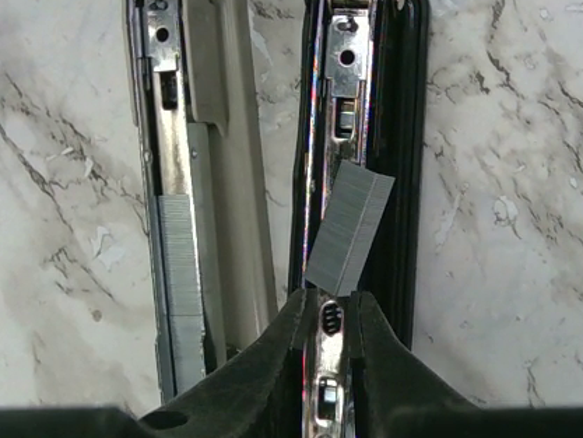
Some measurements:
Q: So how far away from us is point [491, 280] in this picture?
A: The camera is 0.181 m from point [491, 280].
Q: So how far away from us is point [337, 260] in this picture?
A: The camera is 0.154 m from point [337, 260].
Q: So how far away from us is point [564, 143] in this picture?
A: The camera is 0.169 m from point [564, 143].
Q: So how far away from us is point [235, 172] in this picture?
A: The camera is 0.197 m from point [235, 172].
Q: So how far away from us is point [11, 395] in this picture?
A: The camera is 0.249 m from point [11, 395].
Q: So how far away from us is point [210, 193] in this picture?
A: The camera is 0.188 m from point [210, 193].
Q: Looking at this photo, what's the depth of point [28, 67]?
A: The camera is 0.225 m from point [28, 67].
